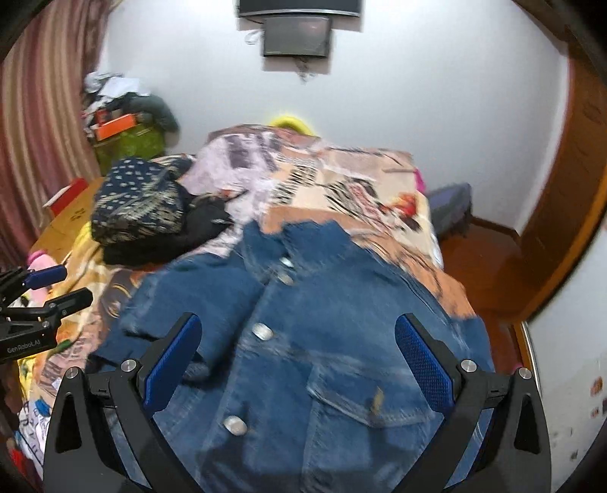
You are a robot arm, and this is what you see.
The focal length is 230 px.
> Which of the surface at 238,276 or the denim jacket at 311,341 is the shorter distance from the camera? Tell me briefly.
Pretty sure it's the denim jacket at 311,341.
> The surface at 315,51 and the surface at 117,181: which is further from the camera? Tell me briefly.
the surface at 315,51
